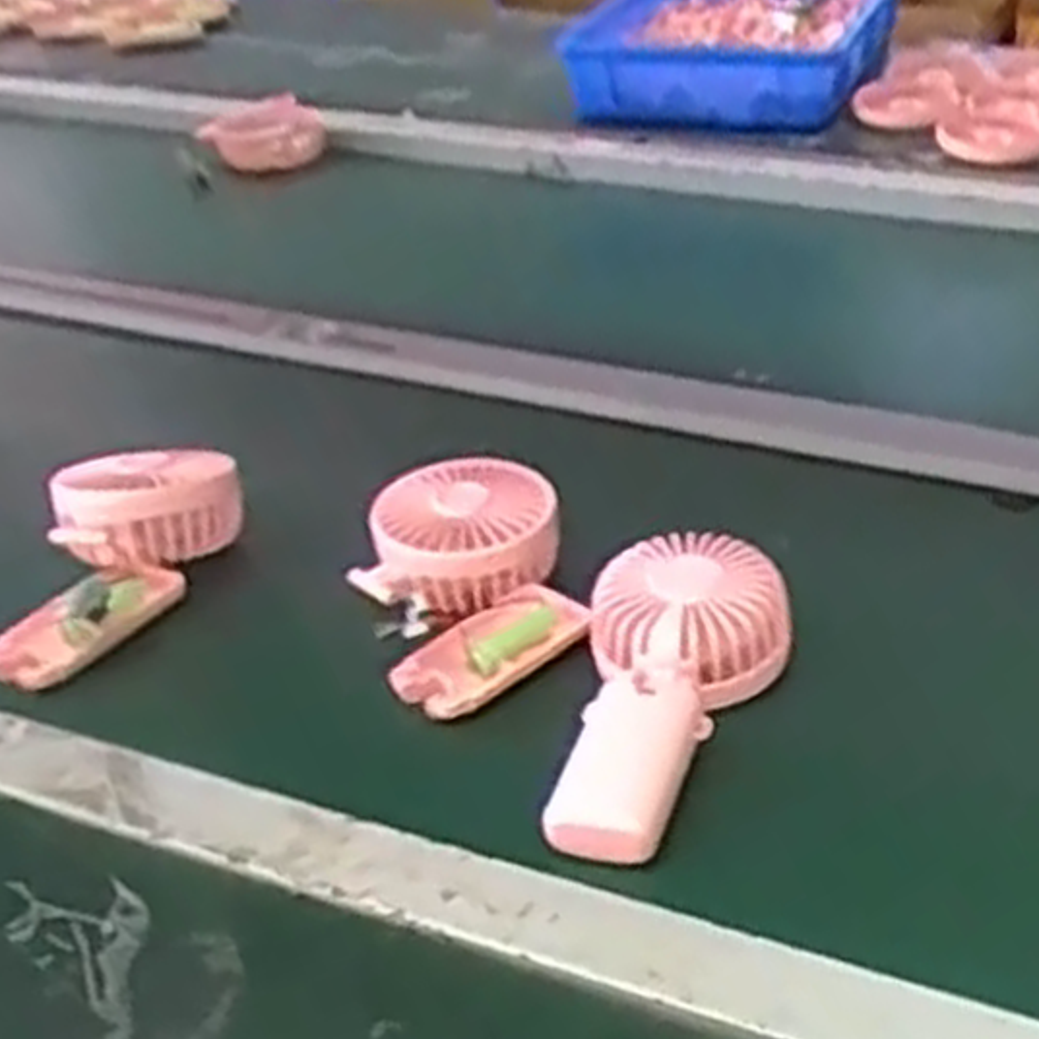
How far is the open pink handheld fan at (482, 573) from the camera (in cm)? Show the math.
Opposite edges: (420, 466), (509, 691)
Physical size ≈ 11.4 cm
Apparent size = sqrt((509 - 420)^2 + (691 - 466)^2) = 242 px
Focal length ≈ 1540 px
Depth = focal length * physical size / apparent size = 1540 * 11.4 / 242 = 72.5 cm
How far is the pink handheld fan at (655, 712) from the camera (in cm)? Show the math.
Opposite edges: (713, 532), (636, 866)
Physical size ≈ 14.5 cm
Apparent size = sqrt((713 - 636)^2 + (866 - 532)^2) = 343 px
Depth = focal length * physical size / apparent size = 1540 * 14.5 / 343 = 65.1 cm
